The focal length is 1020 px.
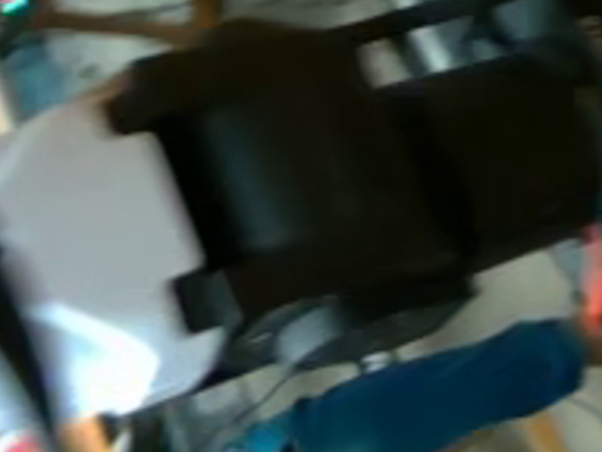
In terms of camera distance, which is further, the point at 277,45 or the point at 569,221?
the point at 569,221

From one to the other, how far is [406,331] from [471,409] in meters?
1.116

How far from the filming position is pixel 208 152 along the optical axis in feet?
0.804

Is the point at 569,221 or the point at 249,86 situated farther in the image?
the point at 569,221

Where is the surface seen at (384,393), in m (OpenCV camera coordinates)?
(0.110, 0.212, 1.320)

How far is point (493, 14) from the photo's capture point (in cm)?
33.7

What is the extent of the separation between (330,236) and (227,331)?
31mm

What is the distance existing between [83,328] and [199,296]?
0.081 ft

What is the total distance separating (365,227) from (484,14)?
124mm

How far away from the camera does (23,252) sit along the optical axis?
22.9 centimetres

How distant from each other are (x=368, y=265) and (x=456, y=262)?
0.034 m

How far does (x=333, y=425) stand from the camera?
1279 millimetres

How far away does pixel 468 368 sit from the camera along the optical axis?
4.508 ft

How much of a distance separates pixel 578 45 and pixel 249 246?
132 mm

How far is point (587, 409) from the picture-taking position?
1472mm

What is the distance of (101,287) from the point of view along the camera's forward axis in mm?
233

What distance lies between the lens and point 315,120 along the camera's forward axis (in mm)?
247

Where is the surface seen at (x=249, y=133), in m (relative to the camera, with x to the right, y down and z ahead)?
(-0.011, -0.022, 0.244)

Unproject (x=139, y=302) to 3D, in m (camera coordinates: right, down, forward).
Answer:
(-0.033, 0.016, 0.235)

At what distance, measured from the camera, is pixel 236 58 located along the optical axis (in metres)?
0.249
